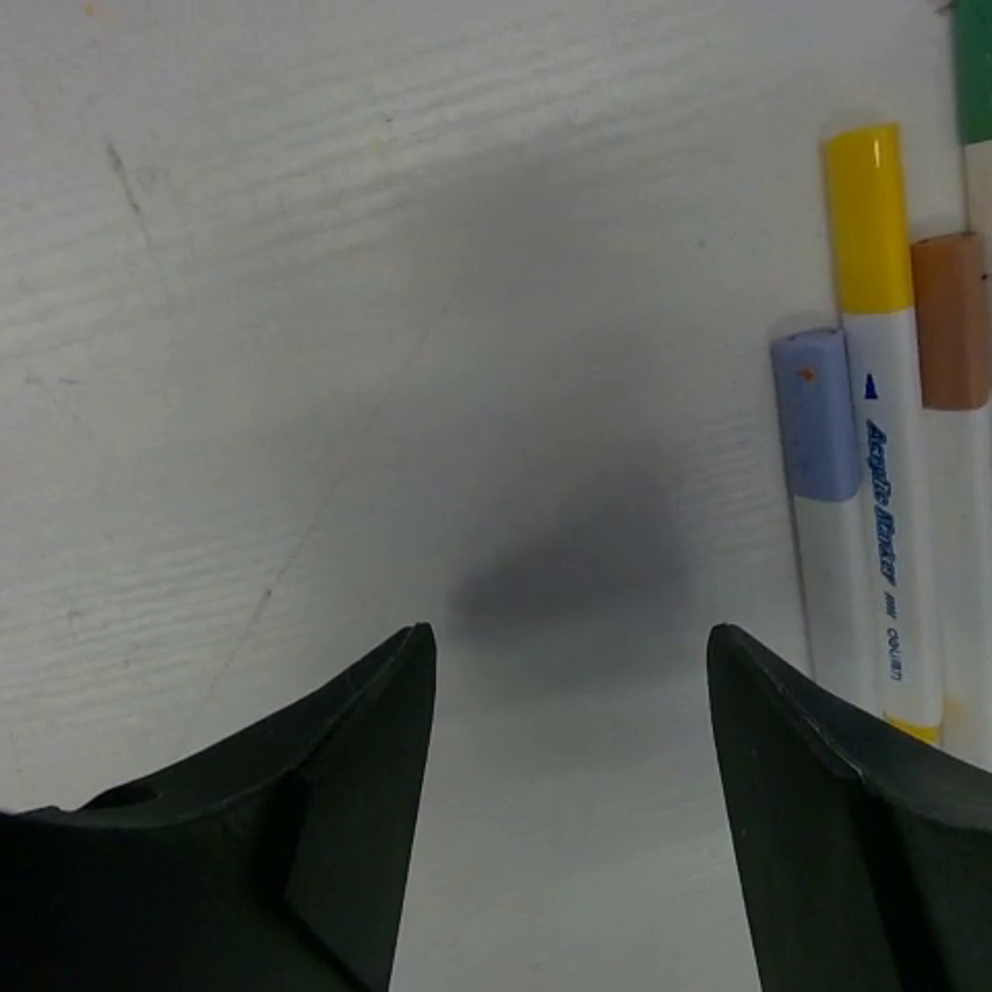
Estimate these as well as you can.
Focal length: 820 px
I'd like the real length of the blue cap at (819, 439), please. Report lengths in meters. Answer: 0.032
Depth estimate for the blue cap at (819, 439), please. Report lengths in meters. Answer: 0.150
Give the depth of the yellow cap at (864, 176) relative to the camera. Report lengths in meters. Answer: 0.136
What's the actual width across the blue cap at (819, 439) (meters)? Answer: 0.013
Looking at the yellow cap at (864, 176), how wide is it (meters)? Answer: 0.012
